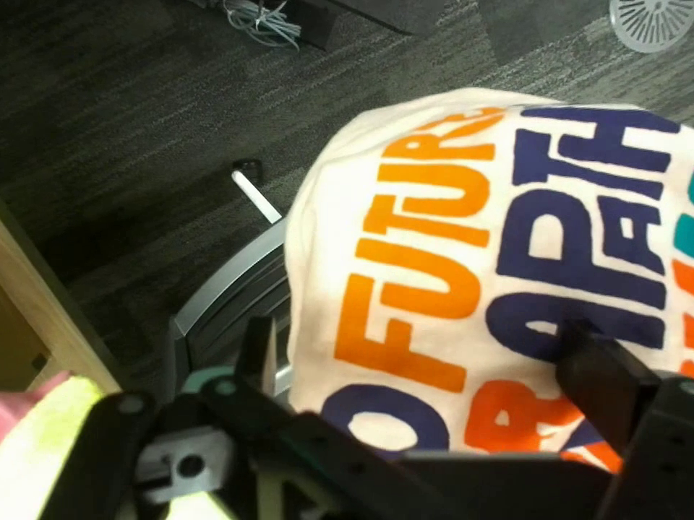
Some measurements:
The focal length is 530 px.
Range to the point at x=666, y=332?
A: 7.3 cm
B: 10.7 cm
C: 15.9 cm
Answer: C: 15.9 cm
Compute the depth of the point at x=581, y=68 in camera coordinates.
A: 265.2 cm
B: 129.0 cm
Answer: B: 129.0 cm
Estimate the distance between the camera and the point at x=374, y=232.
A: 17.9 cm
B: 10.9 cm
Answer: A: 17.9 cm
How far from the camera would you say the point at x=402, y=158 is?
A: 18.8 cm
B: 155.0 cm
C: 76.7 cm
D: 38.0 cm
Answer: A: 18.8 cm
Of the point at x=394, y=297 and the point at x=643, y=69, which one is farther from the camera?
A: the point at x=394, y=297
B: the point at x=643, y=69
Answer: B: the point at x=643, y=69
Please give distance of the point at x=374, y=232 from the point at x=643, y=69.
A: 64.0 cm
B: 140.7 cm
C: 29.1 cm
D: 309.2 cm
Answer: B: 140.7 cm
